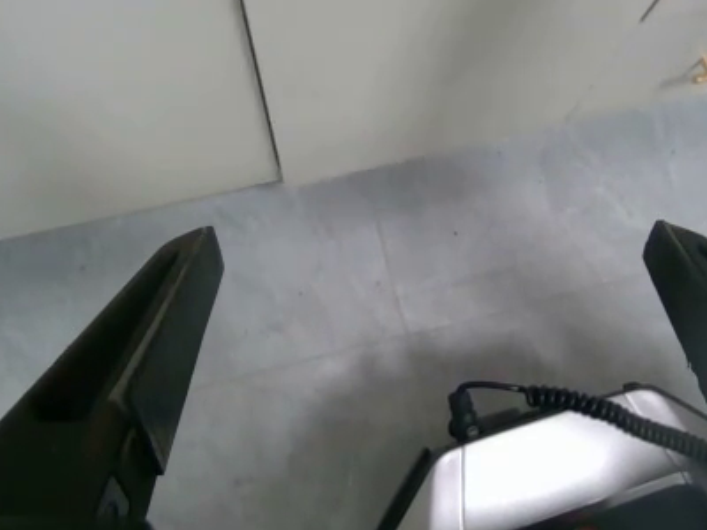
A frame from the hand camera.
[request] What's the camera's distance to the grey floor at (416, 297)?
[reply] 82.2 centimetres
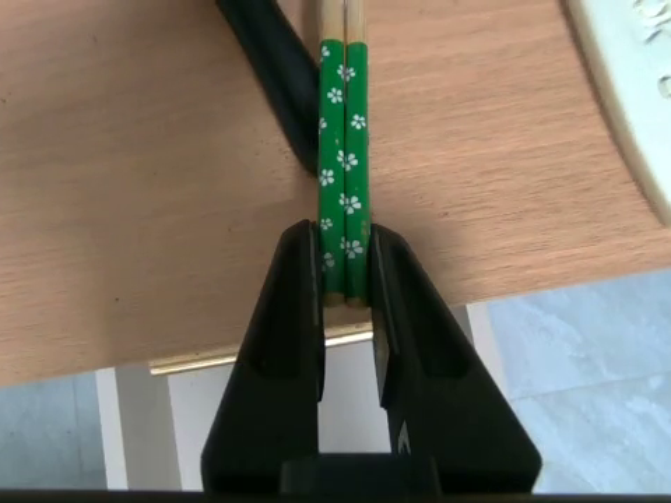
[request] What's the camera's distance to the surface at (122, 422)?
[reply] 38.1 centimetres
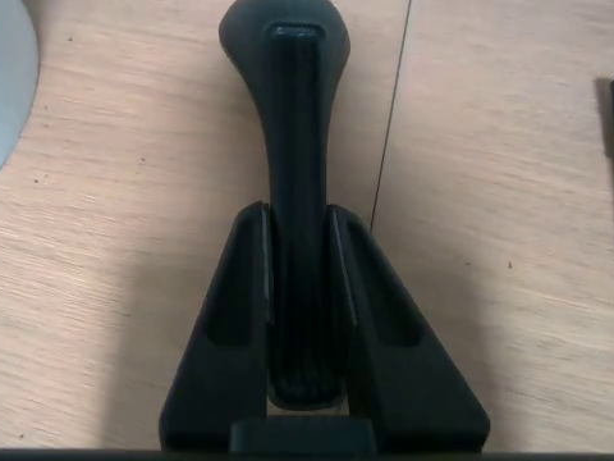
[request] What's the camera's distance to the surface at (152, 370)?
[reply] 13.1 centimetres
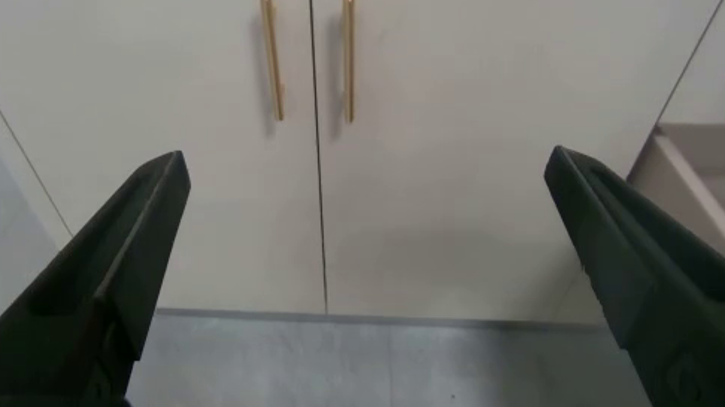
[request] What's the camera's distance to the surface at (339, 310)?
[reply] 86.9 centimetres
